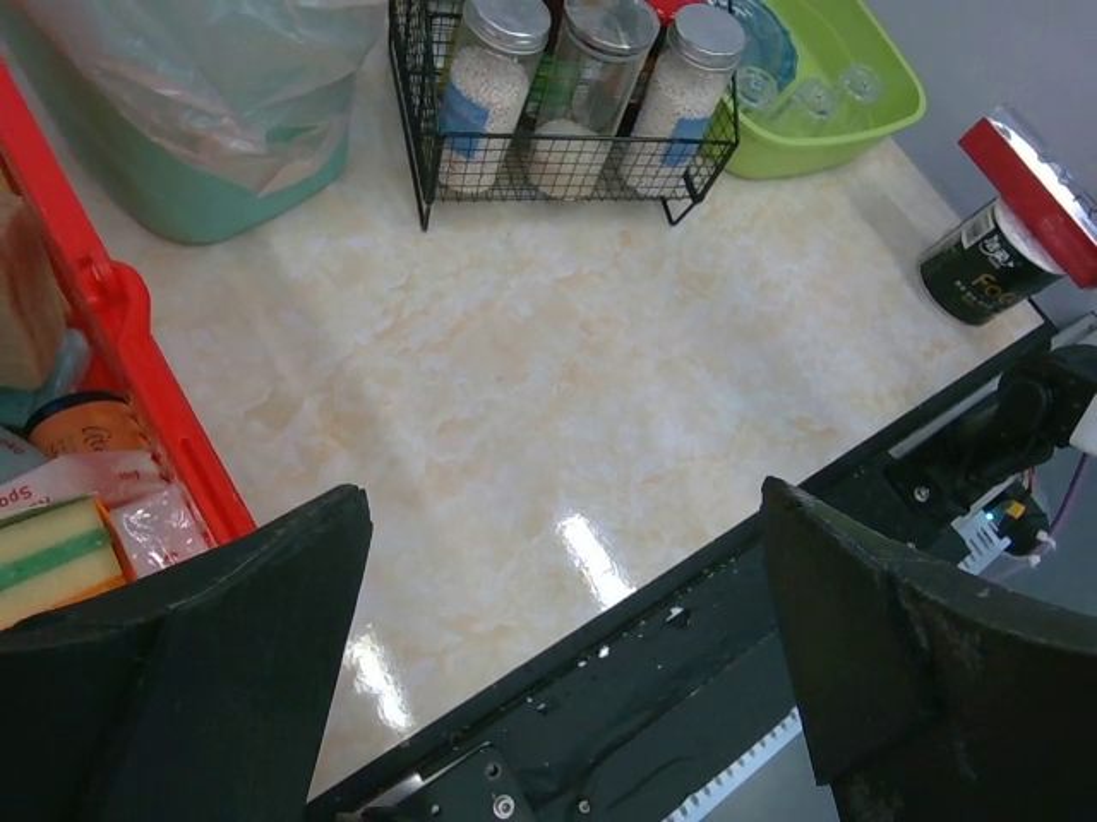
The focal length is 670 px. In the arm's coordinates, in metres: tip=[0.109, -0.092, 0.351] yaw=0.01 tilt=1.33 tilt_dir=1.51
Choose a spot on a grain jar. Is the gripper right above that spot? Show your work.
Grain jar: at (501, 38)
Going straight down, the gripper lands at: (431, 654)
Gap right in the picture ≈ -0.002 m
Gap up in the picture ≈ 0.360 m
Picture right, in the arm's axes = (cos(yaw), sin(yaw)) = (cos(0.01), sin(0.01)) = (1.000, 0.010)
Picture up, in the arm's axes = (-sin(yaw), cos(yaw)) = (-0.010, 1.000)
Move = gap right × picture right + gap up × picture up = -0.002 × (1.000, 0.010) + 0.360 × (-0.010, 1.000) = (-0.006, 0.360) m
Goal = tip + move = (0.109, -0.092) + (-0.006, 0.360) = (0.103, 0.268) m
Length of the move = √((-0.006)² + 0.360²) = 0.360 m
Lined up (within 0.02 m)? 0.360 ≥ 0.02, so no
